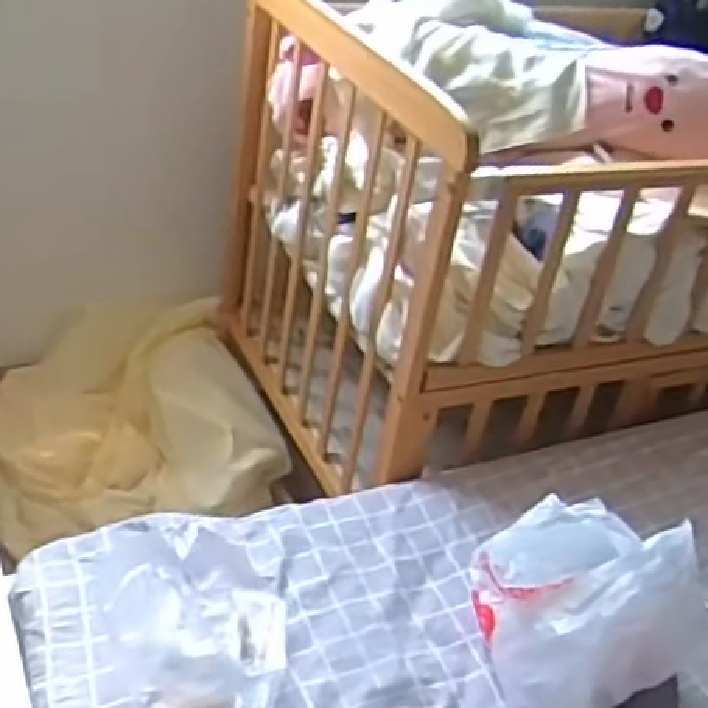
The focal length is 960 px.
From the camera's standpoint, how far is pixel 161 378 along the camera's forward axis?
69.01 inches

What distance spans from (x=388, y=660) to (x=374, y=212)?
1.906 feet

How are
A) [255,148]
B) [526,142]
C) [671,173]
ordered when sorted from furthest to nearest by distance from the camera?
[255,148], [526,142], [671,173]

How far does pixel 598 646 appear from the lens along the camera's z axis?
937 millimetres

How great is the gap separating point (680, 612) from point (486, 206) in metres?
0.564

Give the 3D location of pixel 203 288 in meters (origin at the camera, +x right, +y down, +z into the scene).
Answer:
(-0.304, -0.131, 1.920)

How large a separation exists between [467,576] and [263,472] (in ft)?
2.244

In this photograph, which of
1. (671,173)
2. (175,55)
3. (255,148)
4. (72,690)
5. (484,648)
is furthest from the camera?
(175,55)

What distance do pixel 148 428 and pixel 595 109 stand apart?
0.977 metres

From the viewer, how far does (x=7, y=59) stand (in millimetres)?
1769

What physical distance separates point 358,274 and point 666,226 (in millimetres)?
408

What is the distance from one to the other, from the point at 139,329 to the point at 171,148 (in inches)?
13.97

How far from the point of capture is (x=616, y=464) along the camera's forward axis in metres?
1.322

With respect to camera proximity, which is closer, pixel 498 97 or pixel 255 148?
pixel 498 97

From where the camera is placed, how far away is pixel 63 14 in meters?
1.752

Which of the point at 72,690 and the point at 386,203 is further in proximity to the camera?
the point at 386,203

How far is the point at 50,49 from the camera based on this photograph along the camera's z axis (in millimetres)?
1768

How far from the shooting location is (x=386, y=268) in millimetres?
1265

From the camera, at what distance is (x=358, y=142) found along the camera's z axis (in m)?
1.300

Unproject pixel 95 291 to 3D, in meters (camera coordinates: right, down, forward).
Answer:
(-0.505, -0.121, 1.859)

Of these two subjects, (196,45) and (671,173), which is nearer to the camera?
(671,173)

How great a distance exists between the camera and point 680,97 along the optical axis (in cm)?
134.0

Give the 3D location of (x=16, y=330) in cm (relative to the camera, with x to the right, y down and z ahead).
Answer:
(-64.8, -4.5, 182.4)
